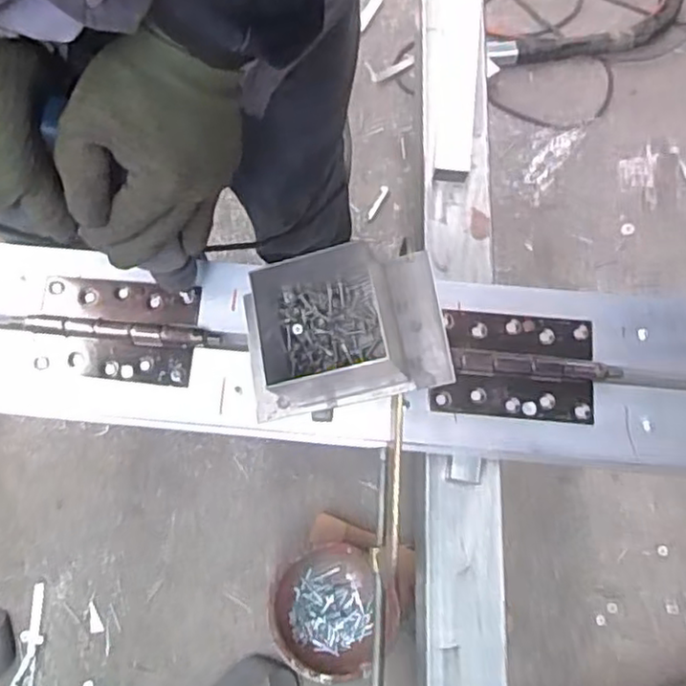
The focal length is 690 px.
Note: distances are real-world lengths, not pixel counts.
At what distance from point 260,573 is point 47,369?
0.662 meters

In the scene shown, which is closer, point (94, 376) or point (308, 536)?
point (94, 376)

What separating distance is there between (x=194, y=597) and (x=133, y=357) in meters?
0.674

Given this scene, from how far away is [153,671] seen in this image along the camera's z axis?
113.1 centimetres

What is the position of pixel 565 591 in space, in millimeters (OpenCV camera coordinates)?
(377, 420, 1181)

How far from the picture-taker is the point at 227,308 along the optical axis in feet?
2.136

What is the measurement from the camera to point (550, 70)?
4.657ft

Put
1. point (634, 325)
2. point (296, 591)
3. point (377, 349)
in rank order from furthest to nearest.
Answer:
point (296, 591) > point (634, 325) > point (377, 349)

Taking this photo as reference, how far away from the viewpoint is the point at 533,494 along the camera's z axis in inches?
47.85

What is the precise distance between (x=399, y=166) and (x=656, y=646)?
3.167 ft

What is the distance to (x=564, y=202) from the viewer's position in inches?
53.35

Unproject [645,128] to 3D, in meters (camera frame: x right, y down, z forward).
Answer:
(0.610, -0.433, 1.393)

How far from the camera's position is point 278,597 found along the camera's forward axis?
3.674ft

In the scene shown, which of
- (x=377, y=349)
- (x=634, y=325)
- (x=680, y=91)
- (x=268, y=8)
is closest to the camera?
(x=268, y=8)

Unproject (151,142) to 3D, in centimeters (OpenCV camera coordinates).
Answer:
(-10.9, -11.5, 38.6)

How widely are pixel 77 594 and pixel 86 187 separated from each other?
0.973 metres

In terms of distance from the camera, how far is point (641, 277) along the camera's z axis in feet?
4.298

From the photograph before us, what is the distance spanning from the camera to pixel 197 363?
0.637 m

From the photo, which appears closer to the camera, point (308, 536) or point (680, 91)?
point (308, 536)

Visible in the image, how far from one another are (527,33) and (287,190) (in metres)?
1.000

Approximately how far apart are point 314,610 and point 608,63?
1.213 m

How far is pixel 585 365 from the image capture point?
25.33 inches

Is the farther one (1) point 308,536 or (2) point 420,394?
(1) point 308,536
